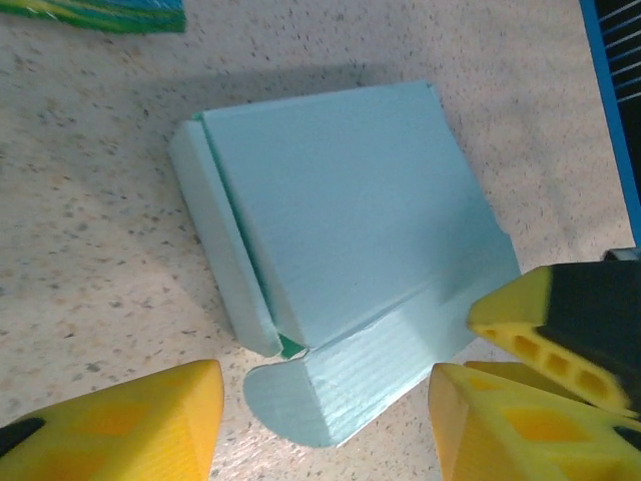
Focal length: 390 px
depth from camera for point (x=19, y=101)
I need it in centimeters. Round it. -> 15 cm
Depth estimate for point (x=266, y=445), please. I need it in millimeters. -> 195 mm
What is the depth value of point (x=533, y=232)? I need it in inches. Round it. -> 14 in
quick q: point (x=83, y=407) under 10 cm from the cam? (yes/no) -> yes
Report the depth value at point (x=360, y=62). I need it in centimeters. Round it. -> 26 cm
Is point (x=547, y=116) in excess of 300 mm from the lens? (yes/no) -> yes
